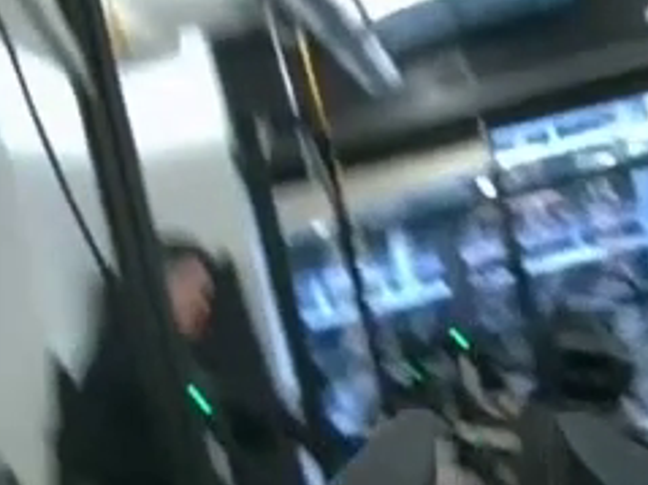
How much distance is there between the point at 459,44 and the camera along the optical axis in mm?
4692

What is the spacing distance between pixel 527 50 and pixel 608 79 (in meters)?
0.454

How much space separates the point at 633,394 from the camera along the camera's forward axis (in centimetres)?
61.7

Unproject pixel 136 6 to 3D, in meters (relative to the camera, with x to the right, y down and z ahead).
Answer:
(-0.866, -1.108, 4.391)

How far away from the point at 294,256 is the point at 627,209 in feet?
5.734

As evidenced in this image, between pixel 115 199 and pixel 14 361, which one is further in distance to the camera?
pixel 14 361

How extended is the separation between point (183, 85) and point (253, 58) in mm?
397

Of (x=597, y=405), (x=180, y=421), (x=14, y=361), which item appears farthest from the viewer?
(x=14, y=361)

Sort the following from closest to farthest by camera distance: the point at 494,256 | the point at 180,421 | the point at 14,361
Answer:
the point at 180,421
the point at 14,361
the point at 494,256

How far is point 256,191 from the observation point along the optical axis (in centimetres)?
451.9

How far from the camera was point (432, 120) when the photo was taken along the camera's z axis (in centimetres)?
469.7

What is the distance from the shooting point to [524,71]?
4625 mm

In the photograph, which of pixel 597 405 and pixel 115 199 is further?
pixel 115 199

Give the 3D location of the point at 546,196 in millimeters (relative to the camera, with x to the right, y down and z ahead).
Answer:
(1173, -242, 4566)

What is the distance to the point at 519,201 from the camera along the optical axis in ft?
15.055

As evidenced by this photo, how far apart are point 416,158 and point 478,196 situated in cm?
38.7

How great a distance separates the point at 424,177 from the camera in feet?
15.362

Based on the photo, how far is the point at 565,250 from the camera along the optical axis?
14.853 ft

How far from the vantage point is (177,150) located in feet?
14.895

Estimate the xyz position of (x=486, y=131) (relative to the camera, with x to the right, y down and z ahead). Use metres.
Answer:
(0.866, -0.584, 4.645)

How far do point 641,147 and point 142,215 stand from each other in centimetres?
403.1

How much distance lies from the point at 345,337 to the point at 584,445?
4.447m

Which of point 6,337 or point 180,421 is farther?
point 6,337
